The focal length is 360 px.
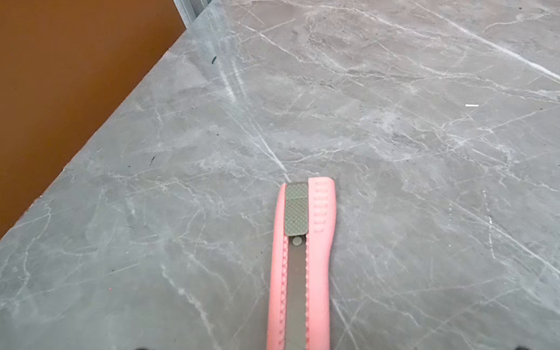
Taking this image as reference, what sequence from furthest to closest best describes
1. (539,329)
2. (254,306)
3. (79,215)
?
(79,215) → (254,306) → (539,329)

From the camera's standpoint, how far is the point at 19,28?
1.028ft

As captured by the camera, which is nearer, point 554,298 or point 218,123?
point 554,298

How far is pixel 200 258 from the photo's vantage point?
221 millimetres

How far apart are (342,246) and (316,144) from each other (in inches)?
3.17

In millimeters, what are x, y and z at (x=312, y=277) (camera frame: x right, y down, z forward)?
(17, 47, 180)

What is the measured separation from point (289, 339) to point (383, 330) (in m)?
0.043

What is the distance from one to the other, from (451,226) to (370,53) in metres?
0.179

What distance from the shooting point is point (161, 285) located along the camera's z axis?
217 mm

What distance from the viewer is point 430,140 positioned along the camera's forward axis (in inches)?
8.94

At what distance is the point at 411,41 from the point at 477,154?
139mm

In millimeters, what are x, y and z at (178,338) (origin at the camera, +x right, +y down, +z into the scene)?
(-49, 76, 193)

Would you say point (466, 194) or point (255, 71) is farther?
point (255, 71)

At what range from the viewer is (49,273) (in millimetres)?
247

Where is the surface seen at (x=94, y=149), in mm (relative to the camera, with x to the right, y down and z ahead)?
(-149, -20, 323)

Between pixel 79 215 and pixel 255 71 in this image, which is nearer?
pixel 79 215

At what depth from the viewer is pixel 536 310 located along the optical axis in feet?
0.485

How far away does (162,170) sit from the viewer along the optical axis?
282mm

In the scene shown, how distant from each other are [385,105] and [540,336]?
16.7cm

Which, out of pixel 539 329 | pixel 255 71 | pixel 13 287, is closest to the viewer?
pixel 539 329

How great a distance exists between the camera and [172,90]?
35.4 centimetres

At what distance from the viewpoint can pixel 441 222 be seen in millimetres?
188

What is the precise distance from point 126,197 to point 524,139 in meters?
0.268
